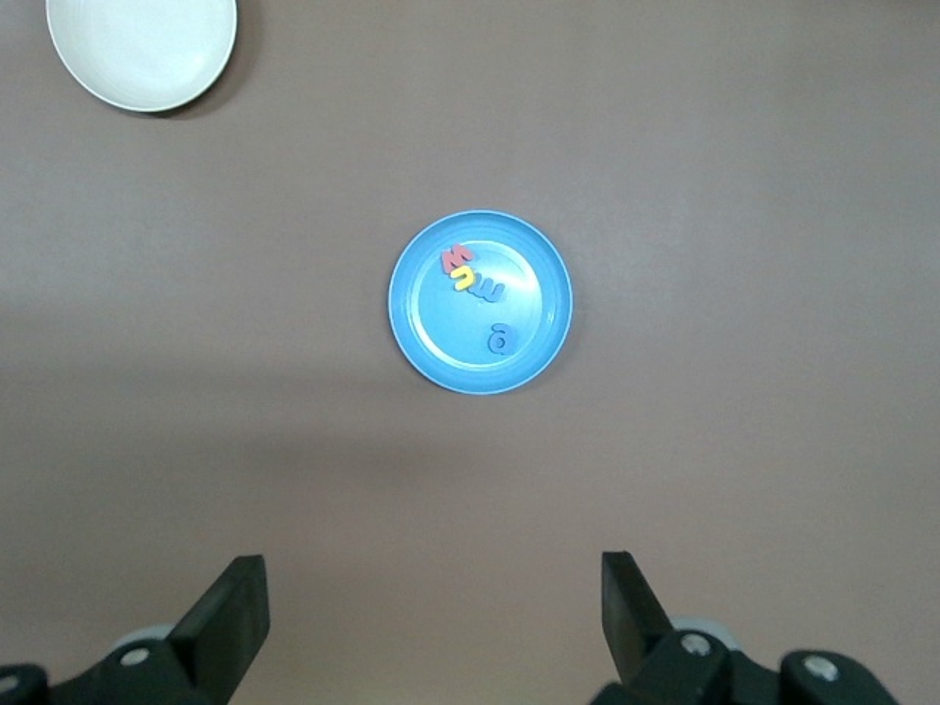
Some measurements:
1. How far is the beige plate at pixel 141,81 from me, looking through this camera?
60.8 cm
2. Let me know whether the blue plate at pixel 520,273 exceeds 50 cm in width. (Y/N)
N
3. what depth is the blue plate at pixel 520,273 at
62.8 cm
